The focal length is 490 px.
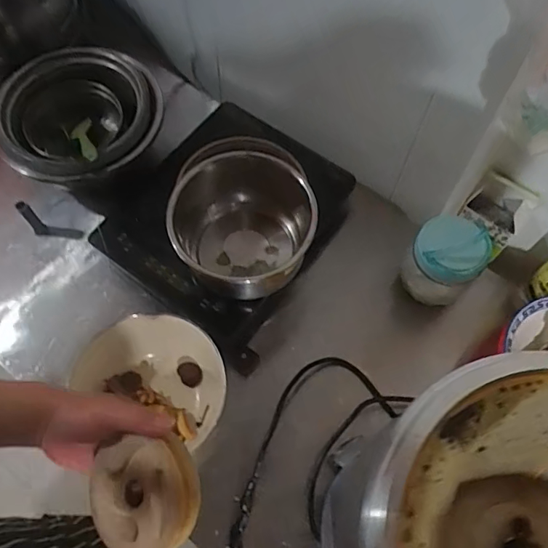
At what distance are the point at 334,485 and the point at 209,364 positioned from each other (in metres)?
0.231

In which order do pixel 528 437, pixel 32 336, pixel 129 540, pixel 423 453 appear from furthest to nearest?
pixel 32 336 → pixel 129 540 → pixel 528 437 → pixel 423 453

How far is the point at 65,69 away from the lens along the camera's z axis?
0.806 m

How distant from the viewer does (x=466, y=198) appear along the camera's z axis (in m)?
0.712

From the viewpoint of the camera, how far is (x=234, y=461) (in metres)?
0.665

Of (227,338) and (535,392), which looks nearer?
(535,392)

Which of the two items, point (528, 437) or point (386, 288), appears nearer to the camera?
point (528, 437)

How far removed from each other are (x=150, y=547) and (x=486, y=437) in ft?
0.878

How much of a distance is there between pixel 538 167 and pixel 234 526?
0.611 metres

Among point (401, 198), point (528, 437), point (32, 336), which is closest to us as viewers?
point (528, 437)

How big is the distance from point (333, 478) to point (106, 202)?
53.6cm

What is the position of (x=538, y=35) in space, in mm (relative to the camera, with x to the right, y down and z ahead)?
(270, -244, 504)

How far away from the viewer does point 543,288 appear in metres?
0.709

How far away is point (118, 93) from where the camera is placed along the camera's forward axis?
0.772 meters

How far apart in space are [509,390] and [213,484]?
467mm

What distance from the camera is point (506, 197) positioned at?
712 millimetres

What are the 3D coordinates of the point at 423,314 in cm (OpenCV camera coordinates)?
(25.5, 6.9, 84.0)

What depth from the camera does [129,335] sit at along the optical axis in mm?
680

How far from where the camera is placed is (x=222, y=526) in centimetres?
63.3

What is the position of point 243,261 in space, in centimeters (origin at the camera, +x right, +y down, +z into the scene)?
(-4.4, -1.9, 72.4)

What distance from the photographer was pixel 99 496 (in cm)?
41.2

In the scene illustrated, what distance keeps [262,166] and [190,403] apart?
1.139 feet
